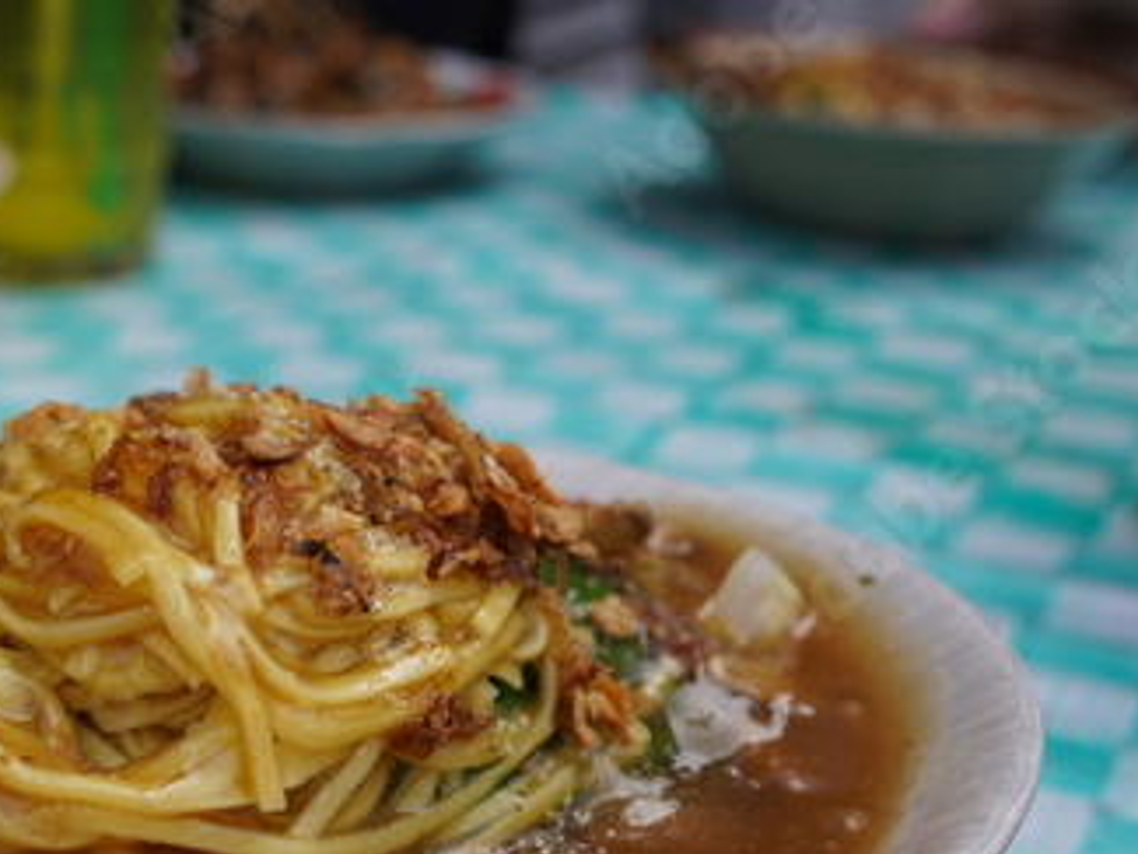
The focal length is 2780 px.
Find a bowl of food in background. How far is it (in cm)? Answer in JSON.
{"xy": [898, 131], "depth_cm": 88.8}
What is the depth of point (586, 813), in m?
0.444
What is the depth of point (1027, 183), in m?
0.917
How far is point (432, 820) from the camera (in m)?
0.425
